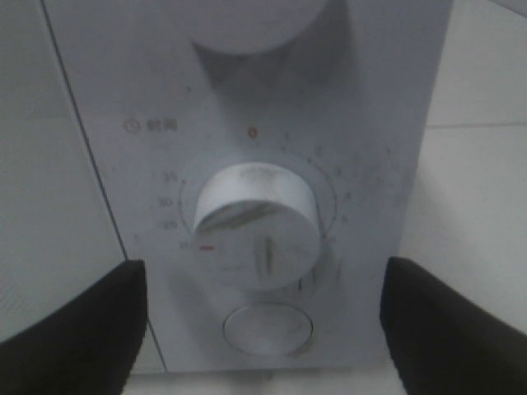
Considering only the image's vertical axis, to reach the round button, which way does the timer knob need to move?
Down
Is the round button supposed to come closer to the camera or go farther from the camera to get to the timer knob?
Closer
